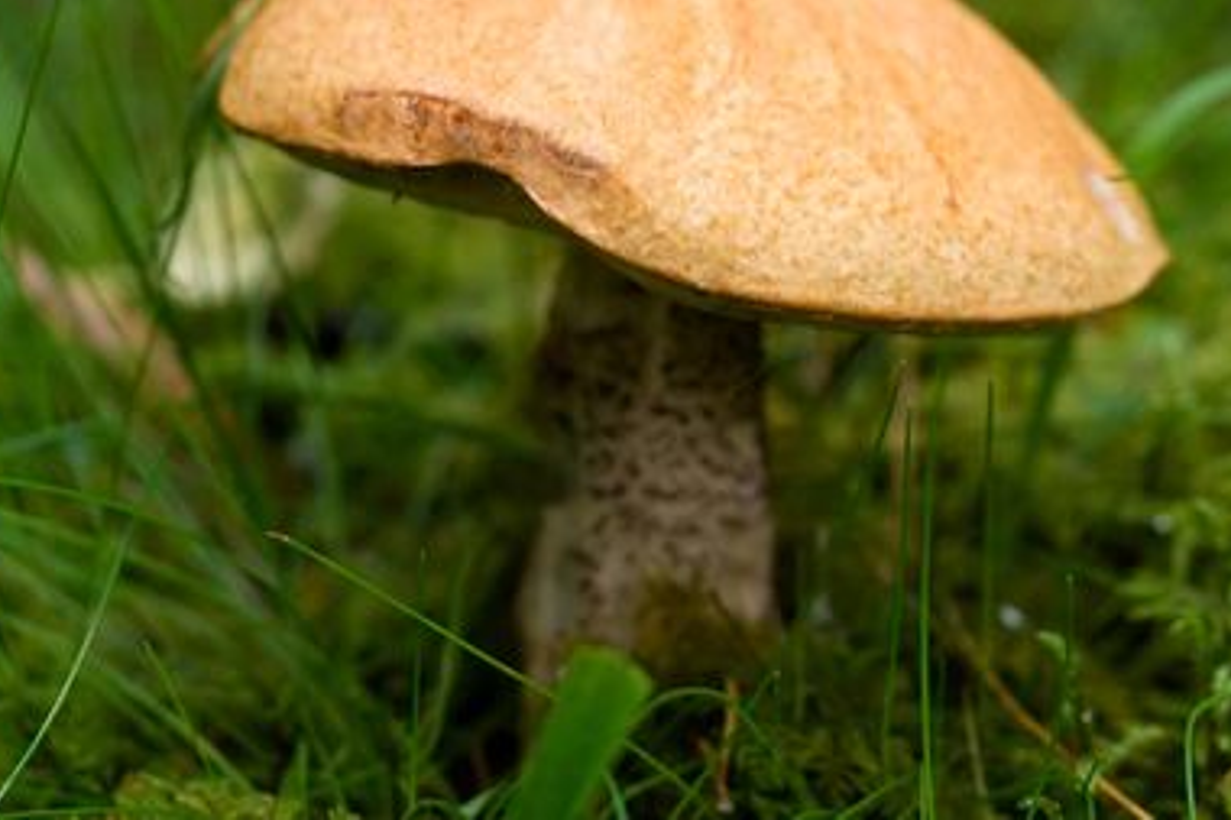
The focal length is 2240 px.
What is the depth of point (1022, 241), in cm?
23.4
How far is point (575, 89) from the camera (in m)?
0.226
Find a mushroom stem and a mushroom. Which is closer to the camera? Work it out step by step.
Mushroom stem: at (649, 481), depth: about 27.7 cm
Mushroom: at (688, 196), depth: about 22.0 cm
Depths: 22.0 < 27.7
Answer: mushroom
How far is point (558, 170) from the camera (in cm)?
22.2
